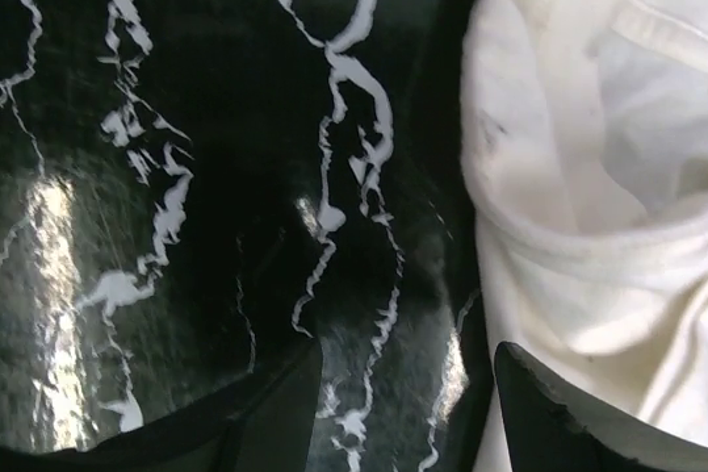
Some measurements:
To be in line with the large cream cloth t-shirt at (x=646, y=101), the fingertips should slide 7.6 cm right.
